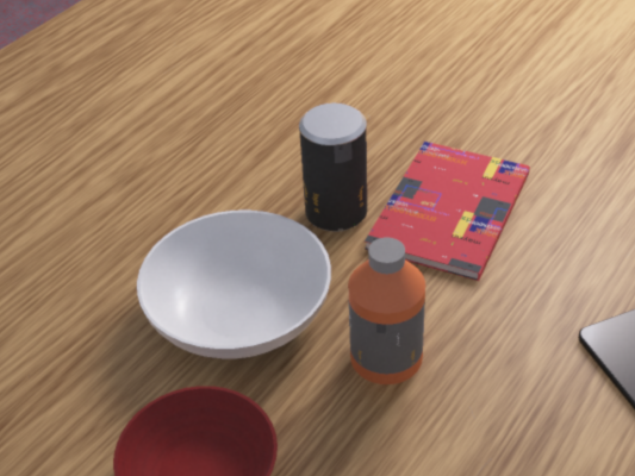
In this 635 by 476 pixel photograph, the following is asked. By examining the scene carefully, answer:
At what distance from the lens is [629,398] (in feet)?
2.790

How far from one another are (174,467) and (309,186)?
0.320m

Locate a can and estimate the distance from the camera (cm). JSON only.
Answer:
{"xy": [334, 167], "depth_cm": 96.5}

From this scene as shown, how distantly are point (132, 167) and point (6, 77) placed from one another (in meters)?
0.271

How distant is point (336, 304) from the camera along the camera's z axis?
955mm

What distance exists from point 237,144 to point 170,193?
10.8cm

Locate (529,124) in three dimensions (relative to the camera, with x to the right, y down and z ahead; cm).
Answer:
(24.6, -13.2, 114.9)

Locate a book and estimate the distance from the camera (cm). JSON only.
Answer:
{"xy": [450, 208], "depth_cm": 103.1}

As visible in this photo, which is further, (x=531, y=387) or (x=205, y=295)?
(x=205, y=295)

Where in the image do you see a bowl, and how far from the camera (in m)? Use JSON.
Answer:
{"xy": [195, 453], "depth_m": 0.832}

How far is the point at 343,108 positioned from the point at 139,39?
0.454 meters

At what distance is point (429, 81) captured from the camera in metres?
1.222

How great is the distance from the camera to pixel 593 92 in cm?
119.0

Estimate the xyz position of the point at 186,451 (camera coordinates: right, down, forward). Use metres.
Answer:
(-0.110, 0.180, 0.834)

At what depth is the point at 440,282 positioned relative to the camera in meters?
0.970

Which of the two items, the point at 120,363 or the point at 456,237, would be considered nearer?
the point at 120,363

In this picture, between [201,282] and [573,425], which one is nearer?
[573,425]

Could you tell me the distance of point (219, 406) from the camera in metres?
0.843

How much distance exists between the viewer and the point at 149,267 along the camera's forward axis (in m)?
0.941

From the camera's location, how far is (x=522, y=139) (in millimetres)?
1128
